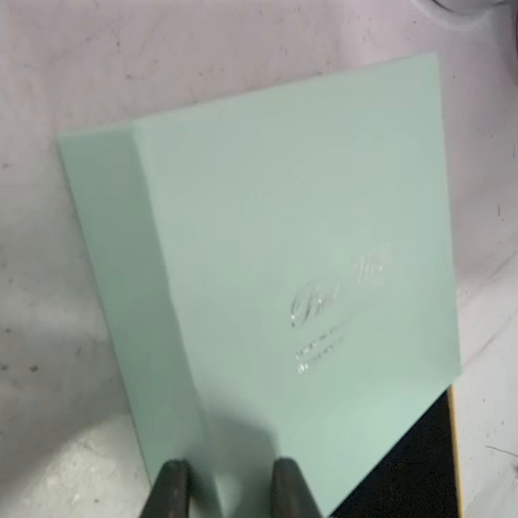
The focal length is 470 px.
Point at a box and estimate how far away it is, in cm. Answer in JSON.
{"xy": [262, 206], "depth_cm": 8.7}
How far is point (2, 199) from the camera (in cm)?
9.1
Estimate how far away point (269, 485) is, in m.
0.09
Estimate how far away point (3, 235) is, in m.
0.09
